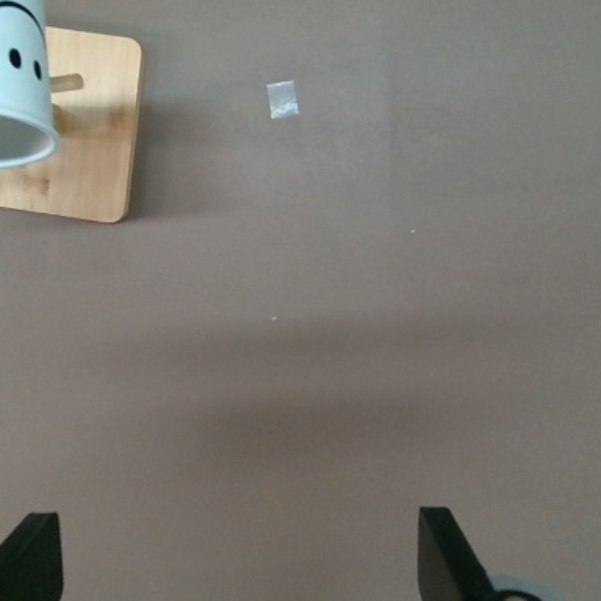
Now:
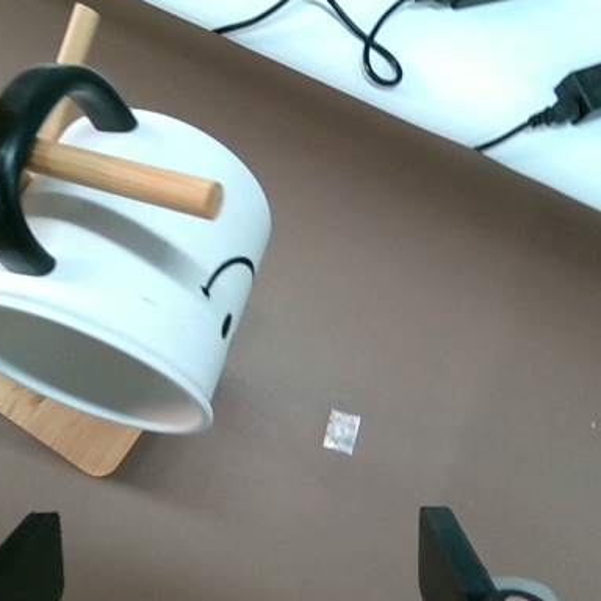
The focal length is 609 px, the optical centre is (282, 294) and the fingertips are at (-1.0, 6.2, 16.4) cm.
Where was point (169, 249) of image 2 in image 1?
out of view
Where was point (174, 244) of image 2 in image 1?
out of view
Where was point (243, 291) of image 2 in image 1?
[20, 26]
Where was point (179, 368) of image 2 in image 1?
out of view
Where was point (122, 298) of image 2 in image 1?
out of view
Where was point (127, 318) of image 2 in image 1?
out of view
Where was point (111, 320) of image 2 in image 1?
out of view
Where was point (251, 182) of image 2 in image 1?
out of view
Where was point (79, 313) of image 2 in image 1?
out of view
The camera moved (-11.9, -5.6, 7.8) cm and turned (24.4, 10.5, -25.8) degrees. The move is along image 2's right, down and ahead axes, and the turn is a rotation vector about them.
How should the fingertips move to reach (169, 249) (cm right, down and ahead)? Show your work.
Match in image 1: out of view, so can't triangulate
Depth by eye ≈ 18.6 cm
Right of the camera = (x − centre x) × depth / focal length = (169 − 282) × 18.6 / 609 = -3.5 cm
Down from the camera = (y − centre y) × depth / focal length = (249 − 294) × 18.6 / 609 = -1.4 cm
Offset = (right, down, depth) − fingertips = (-3.5, -1.4, 18.6) − (-1.0, 6.2, 16.4) = (-2.5, -7.6, 2.2) cm
Between the fingers? no
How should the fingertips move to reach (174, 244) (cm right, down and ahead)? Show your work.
Match in image 1: out of view, so can't triangulate
Depth by eye ≈ 18.7 cm
Right of the camera = (x − centre x) × depth / focal length = (174 − 282) × 18.7 / 609 = -3.3 cm
Down from the camera = (y − centre y) × depth / focal length = (244 − 294) × 18.7 / 609 = -1.5 cm
Offset = (right, down, depth) − fingertips = (-3.3, -1.5, 18.7) − (-1.0, 6.2, 16.4) = (-2.3, -7.7, 2.3) cm
Between the fingers? no
